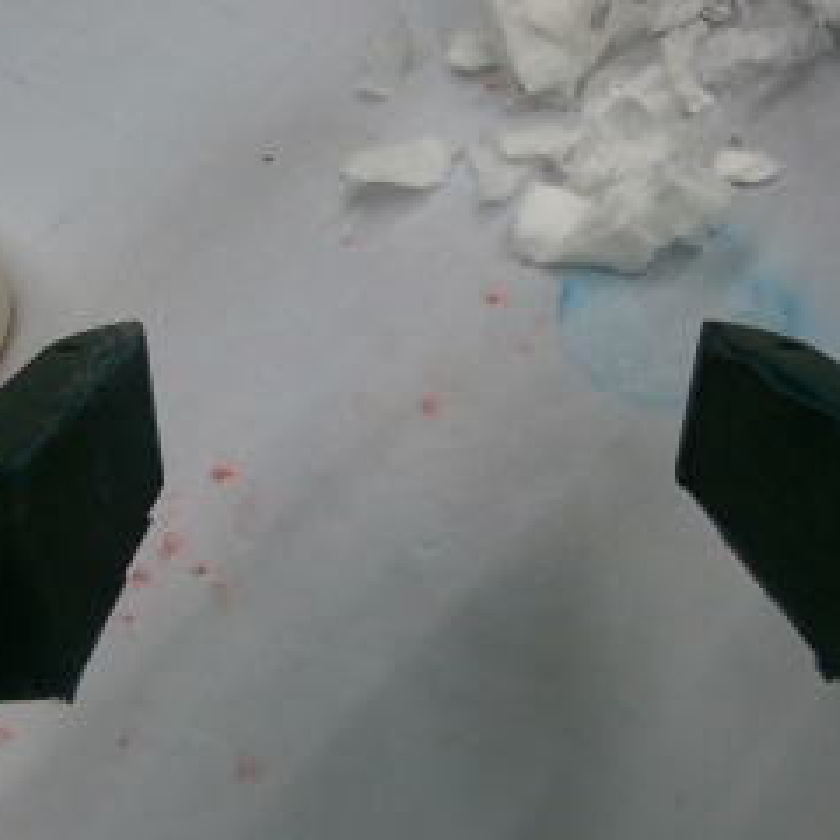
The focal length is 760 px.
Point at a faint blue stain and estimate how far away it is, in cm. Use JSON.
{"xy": [631, 320], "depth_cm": 15.2}
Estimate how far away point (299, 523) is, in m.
0.15
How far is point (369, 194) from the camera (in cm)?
19.0
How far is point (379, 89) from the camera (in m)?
0.21
